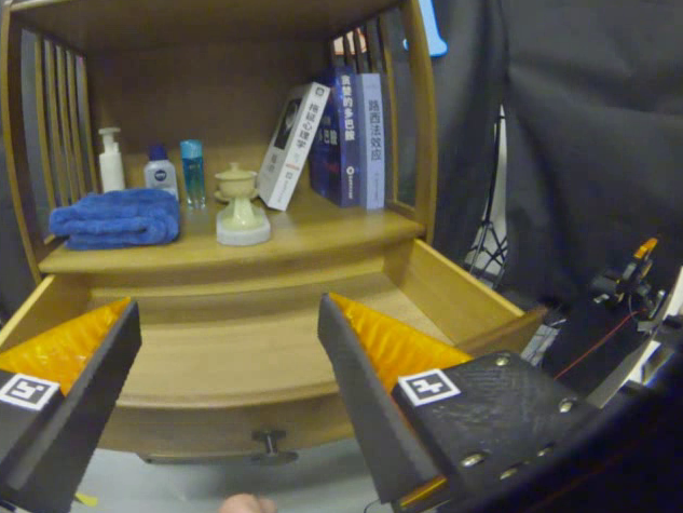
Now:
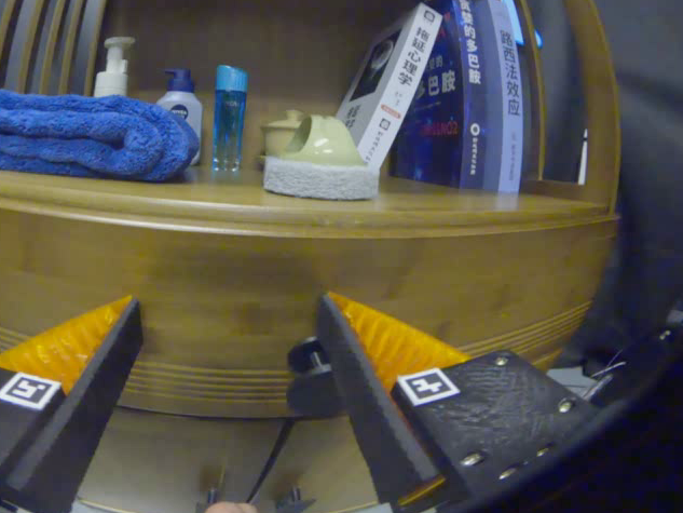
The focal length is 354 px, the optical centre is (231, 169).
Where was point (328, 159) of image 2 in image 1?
[245, 227]
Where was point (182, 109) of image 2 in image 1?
[163, 173]
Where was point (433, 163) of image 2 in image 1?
[330, 188]
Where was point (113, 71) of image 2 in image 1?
[111, 152]
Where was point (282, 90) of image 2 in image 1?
[226, 138]
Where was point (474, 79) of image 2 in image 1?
[349, 137]
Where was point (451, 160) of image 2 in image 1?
[337, 189]
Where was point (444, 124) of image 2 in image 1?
[332, 165]
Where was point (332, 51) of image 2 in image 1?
[260, 100]
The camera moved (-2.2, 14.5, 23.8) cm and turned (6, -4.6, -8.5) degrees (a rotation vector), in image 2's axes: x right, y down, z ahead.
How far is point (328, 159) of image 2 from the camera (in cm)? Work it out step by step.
Same point in image 1: (245, 227)
Lens distortion: too large to triangulate
Depth by eye: about 20.2 cm
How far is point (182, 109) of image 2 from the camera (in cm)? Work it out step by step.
Same point in image 1: (163, 173)
Lens distortion: too large to triangulate
Depth by eye: about 43.3 cm
